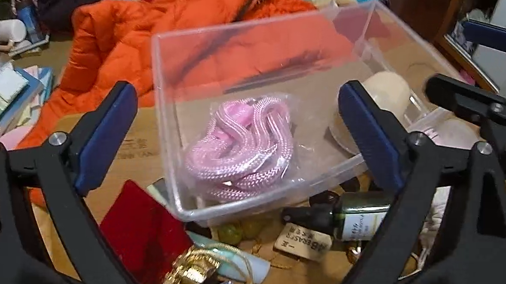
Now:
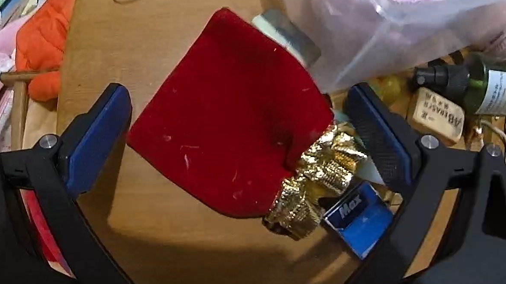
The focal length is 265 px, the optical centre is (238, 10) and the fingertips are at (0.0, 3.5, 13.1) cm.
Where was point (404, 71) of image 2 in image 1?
[275, 209]
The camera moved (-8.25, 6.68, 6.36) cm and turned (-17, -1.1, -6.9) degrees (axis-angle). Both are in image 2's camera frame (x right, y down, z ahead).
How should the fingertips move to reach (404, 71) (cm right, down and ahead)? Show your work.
Match in image 1: (275, 209)
Lens distortion: too large to triangulate
Depth by eye ≈ 13.8 cm
Right of the camera ≈ 10.3 cm
Down from the camera ≈ 3.8 cm
From the fingertips = (right, down, depth) - fingertips = (10.3, 3.8, 13.8) - (0.0, 3.5, 13.1) = (10.3, 0.3, 0.7) cm
Between the fingers? no
